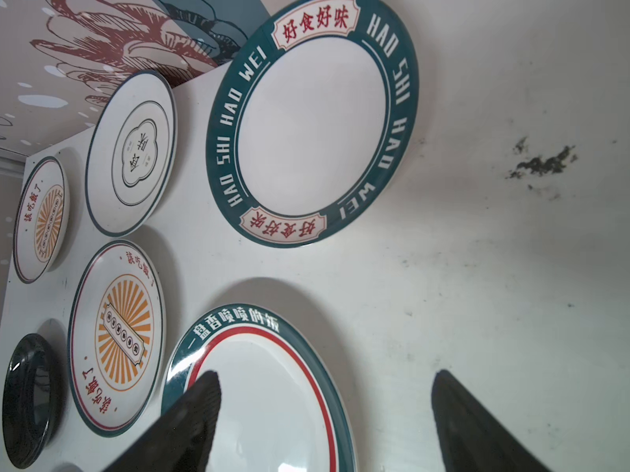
**am i right that point <512, 205> is further from camera than point <208, 63>
Write 1 for yes and 0 for no.**
0

**am i right that point <480, 294> is further from camera than point <327, 59>
Write 1 for yes and 0 for no.**
0

**Between point <480, 294> and point <208, 63>, what's the distance (inches)? Round it. Number only.**
13

**In this photo, does point <538, 455> lie less than 4 inches from the point the shot was taken from? Write 1 for yes and 0 for no.**
0

**Point <564, 213> — depth (inches)? Round it. Number only.**
5

